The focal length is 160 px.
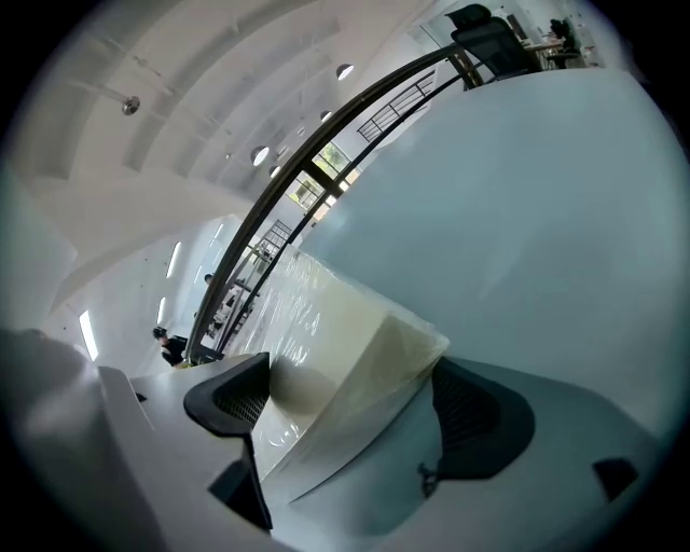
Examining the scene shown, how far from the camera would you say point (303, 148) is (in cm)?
50.7

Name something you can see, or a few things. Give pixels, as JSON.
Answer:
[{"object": "box", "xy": [335, 346]}]

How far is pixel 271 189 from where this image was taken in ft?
1.773
